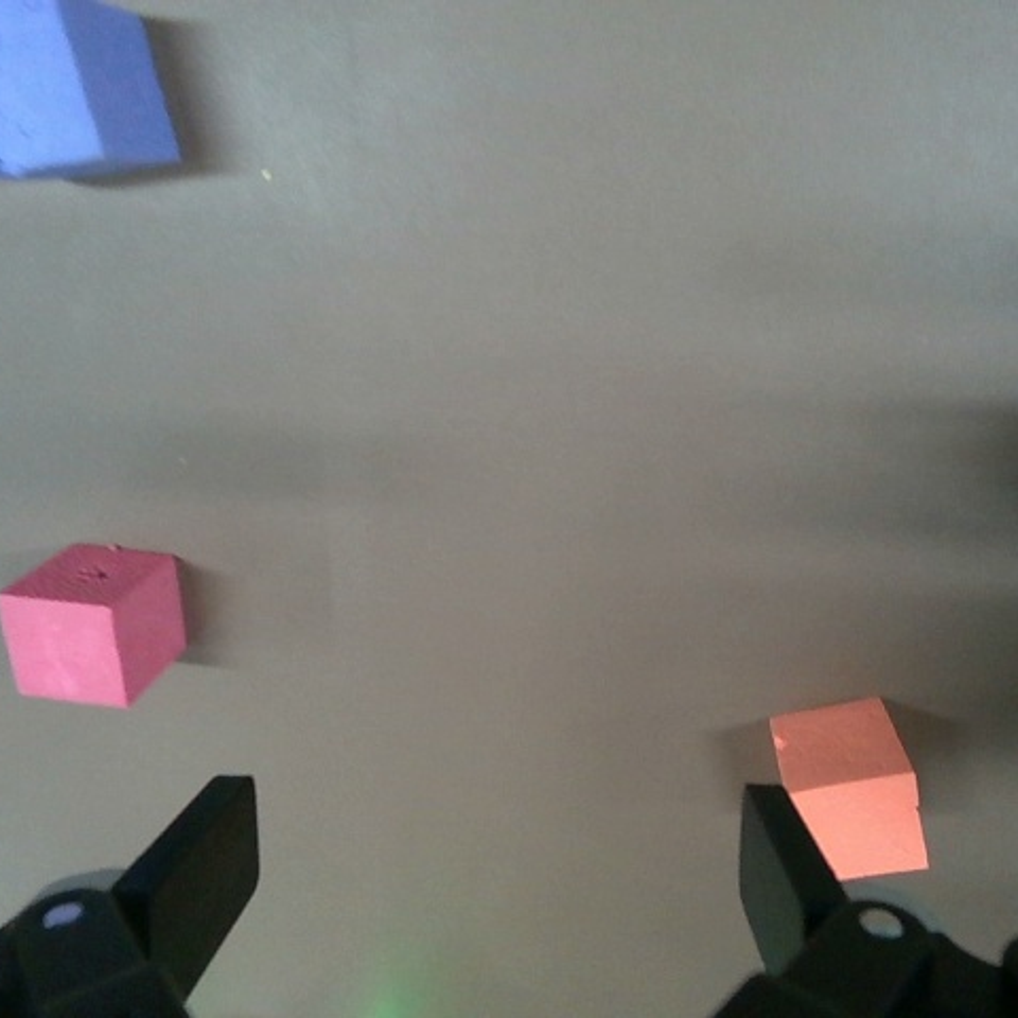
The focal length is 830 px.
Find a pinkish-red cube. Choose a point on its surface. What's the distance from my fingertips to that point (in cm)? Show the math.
Where the fingertips would meet: pixel (500, 828), depth ≈ 16.4 cm
Pinkish-red cube: pixel (90, 626), depth ≈ 39.8 cm
Forward = object depth - fingertip depth = 39.8 - 16.4 = 23.4 cm
Right of the fingertips ≈ -21.5 cm
Down from the fingertips ≈ -0.9 cm
Distance = √(forward² + right² + down²) = √(23.4² + (-21.5)² + (-0.9)²) = 31.8 cm
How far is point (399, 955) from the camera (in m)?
0.543
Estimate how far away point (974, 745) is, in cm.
43.8
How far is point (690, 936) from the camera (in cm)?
50.9
